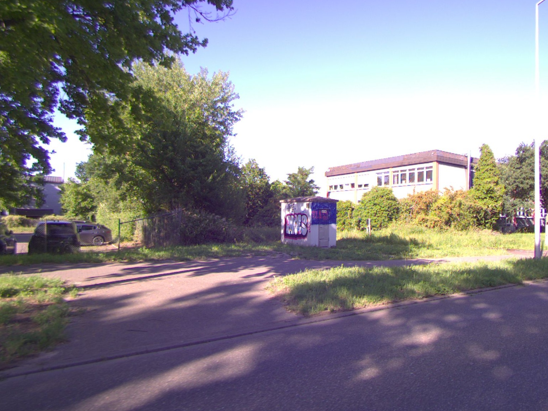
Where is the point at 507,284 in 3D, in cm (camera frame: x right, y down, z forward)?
(533, 172, 770)

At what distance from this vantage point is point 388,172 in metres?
42.4

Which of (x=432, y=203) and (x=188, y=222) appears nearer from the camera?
(x=188, y=222)

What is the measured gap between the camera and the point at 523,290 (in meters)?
6.96

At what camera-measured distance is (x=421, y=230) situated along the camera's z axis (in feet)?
89.2

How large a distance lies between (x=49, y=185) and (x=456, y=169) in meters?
59.6

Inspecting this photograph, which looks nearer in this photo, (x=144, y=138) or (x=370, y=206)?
(x=144, y=138)

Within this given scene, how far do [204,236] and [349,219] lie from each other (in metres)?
20.2

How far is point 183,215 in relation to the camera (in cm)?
1845

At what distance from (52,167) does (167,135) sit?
10.8m

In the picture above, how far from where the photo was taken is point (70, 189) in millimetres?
51891

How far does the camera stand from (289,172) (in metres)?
47.6

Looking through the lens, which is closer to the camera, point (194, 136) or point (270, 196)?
point (194, 136)

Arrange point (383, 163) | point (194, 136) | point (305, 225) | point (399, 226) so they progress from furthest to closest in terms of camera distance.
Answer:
point (383, 163)
point (399, 226)
point (194, 136)
point (305, 225)

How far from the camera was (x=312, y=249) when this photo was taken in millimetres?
13964

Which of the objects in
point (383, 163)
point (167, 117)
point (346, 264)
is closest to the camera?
point (167, 117)

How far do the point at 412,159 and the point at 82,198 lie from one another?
45.7 metres

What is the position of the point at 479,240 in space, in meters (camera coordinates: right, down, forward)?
(12.82, 2.08, 21.21)

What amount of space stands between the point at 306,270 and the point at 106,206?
40868mm

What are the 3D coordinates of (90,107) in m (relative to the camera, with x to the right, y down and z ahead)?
(-3.94, -2.02, 7.80)

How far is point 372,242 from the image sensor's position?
18275 millimetres

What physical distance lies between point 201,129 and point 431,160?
25.4 m

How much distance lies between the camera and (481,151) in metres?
30.1
